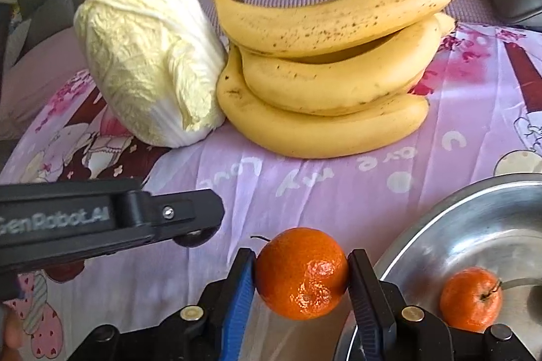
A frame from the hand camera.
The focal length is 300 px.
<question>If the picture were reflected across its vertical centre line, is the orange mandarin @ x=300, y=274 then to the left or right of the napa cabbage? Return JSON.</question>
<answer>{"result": "left"}</answer>
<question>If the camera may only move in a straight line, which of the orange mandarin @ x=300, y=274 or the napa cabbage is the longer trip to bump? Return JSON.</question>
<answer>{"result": "the napa cabbage"}</answer>
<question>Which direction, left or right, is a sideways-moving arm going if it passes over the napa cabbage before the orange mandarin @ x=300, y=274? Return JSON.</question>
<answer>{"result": "right"}</answer>
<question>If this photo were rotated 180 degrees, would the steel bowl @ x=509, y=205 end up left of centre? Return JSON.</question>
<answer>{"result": "yes"}</answer>
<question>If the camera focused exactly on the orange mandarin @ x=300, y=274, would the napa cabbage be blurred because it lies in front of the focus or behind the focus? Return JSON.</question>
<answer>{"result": "behind the focus"}</answer>
